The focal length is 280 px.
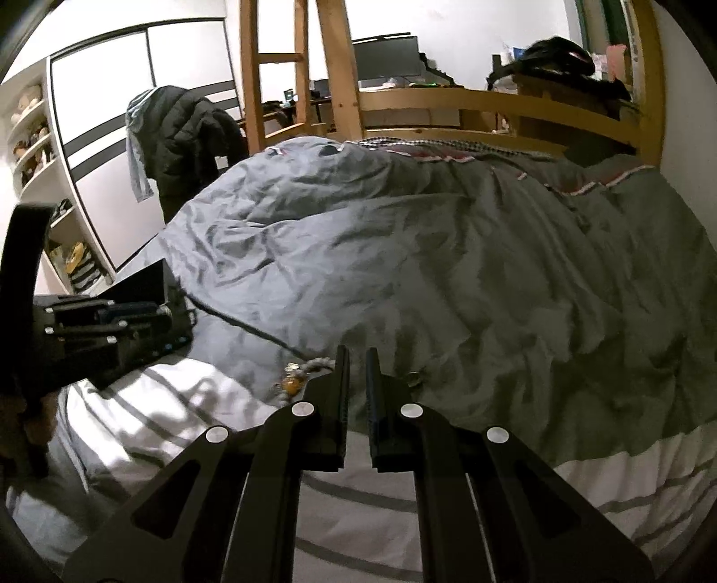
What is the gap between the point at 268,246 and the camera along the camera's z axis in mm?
389

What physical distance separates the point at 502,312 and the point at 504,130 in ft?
5.408

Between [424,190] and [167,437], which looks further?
[424,190]

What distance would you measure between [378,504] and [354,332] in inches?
5.98

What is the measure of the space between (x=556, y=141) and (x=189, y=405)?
1.105 meters

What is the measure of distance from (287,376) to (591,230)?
0.450m

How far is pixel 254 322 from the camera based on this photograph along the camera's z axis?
0.283 m

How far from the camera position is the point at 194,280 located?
356 mm

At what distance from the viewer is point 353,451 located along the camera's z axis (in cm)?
17.9

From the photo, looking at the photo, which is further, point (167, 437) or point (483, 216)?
point (483, 216)

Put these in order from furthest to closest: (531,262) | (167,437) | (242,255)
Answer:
(242,255)
(531,262)
(167,437)

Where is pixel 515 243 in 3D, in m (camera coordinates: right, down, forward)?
(0.192, -0.057, 0.299)

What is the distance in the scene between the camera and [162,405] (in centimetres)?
20.6

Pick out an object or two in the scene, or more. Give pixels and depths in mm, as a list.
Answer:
- dark jacket (187,143): 998 mm

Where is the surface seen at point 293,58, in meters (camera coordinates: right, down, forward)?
(-0.212, -0.743, 0.644)

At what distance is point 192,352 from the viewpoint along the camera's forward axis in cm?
26.7

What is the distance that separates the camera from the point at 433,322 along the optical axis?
0.251m

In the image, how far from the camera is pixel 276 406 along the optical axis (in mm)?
219
